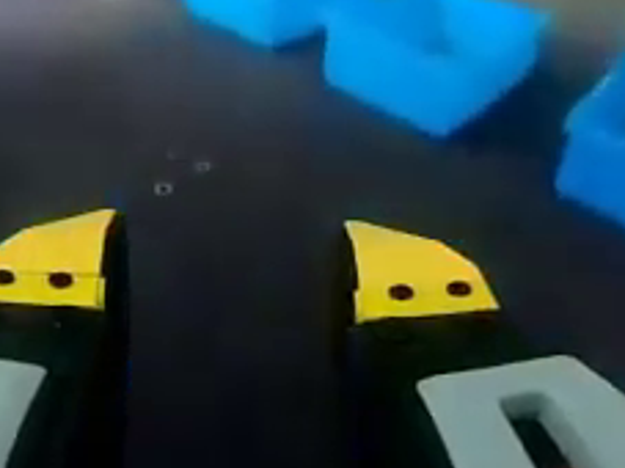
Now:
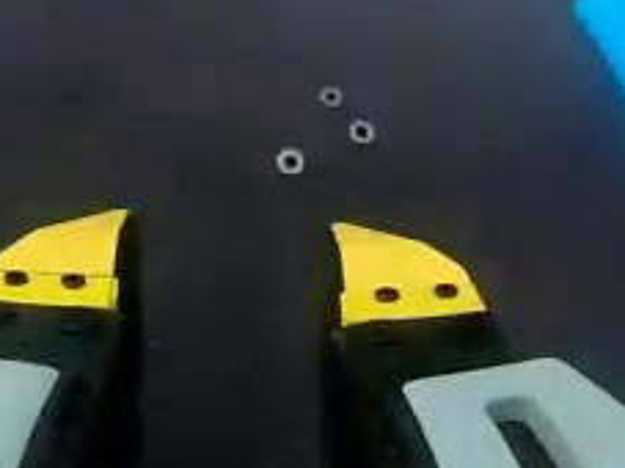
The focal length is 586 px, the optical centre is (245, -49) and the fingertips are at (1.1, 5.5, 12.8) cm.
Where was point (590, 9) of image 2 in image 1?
[339, 74]
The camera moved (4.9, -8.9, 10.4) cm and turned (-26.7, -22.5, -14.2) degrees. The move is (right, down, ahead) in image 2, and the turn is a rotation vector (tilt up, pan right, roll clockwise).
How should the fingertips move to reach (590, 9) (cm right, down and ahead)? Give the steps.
In image 1: (339, 74)
Lens distortion: significant, but it mostly cancels in the depth
Without the rotation = (339, 74) rotated by (26.7, 22.5, 14.2) degrees = (604, -152)
Parallax in y = -152 - 9 = -161 px
Pixels from centre = -152 - (-49) = -103 px
Depth = (focal length * move down - pixels from centre * move ahead) / parallax = (586 * (-8.9) - (-103) * 10.4) / (-161) = (-5215.4 - (-1071.2)) / (-161) = -4144.2 / (-161) = 25.7 cm
Right of the camera ~ 17.3 cm
Down from the camera ~ 2.9 cm
Offset = (right, down, depth) - fingertips = (17.3, 2.9, 25.7) - (1.1, 5.5, 12.8) = (16.2, -2.6, 12.9) cm
Would closing now pinch that exact spot? no
